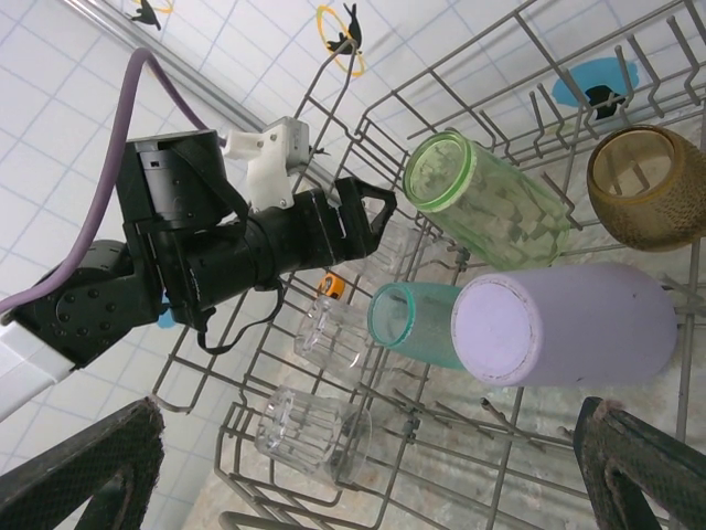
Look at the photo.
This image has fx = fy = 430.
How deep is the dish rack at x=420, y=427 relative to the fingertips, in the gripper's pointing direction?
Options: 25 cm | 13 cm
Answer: 25 cm
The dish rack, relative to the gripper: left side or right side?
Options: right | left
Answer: right
